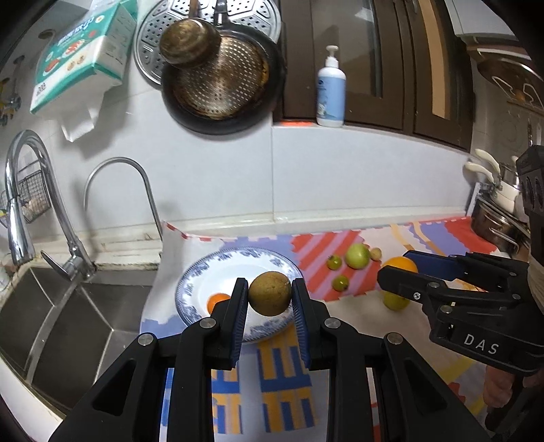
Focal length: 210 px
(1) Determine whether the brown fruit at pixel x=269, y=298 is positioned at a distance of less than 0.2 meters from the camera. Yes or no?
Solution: yes
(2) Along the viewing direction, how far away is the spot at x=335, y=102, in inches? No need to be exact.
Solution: 14 inches
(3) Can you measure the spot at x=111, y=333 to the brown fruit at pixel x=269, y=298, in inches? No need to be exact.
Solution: 14 inches
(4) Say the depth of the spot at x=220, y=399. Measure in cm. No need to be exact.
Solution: 18 centimeters
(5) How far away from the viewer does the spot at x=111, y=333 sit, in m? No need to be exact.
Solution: 0.27 meters
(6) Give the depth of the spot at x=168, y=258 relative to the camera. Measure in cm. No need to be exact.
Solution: 35 centimeters
